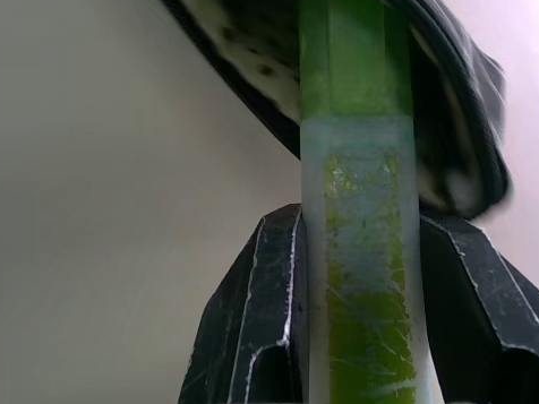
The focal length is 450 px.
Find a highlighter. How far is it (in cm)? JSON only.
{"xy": [357, 239], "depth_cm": 8.2}
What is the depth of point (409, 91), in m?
0.089
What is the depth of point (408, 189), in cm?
8.6
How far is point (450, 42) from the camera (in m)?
0.078
